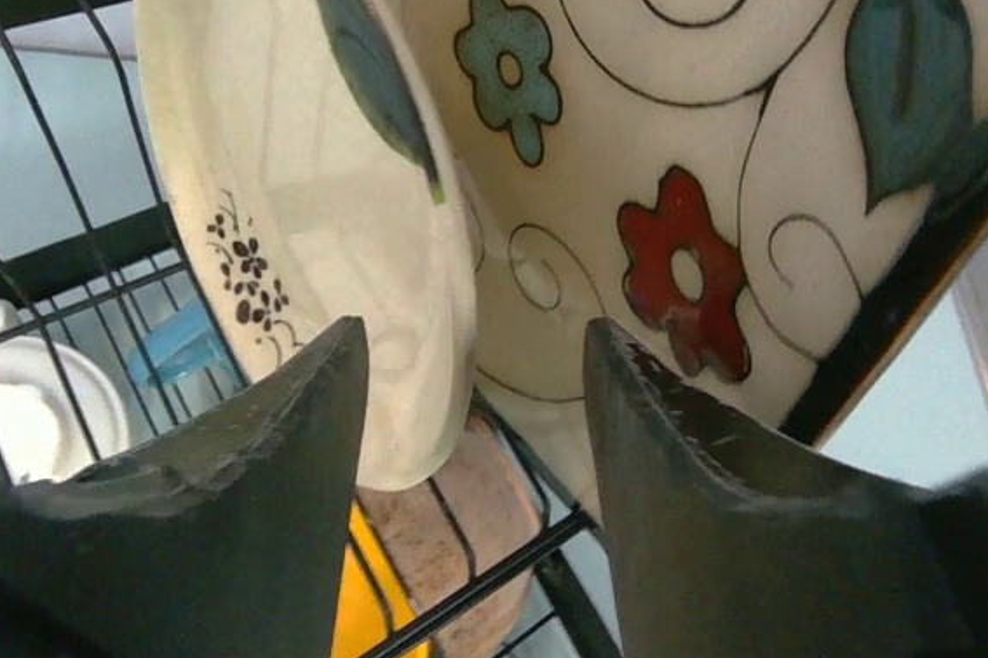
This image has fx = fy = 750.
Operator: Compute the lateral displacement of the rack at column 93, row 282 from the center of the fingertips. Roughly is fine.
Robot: left by 0.20 m
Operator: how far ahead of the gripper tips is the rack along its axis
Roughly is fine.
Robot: 0.15 m
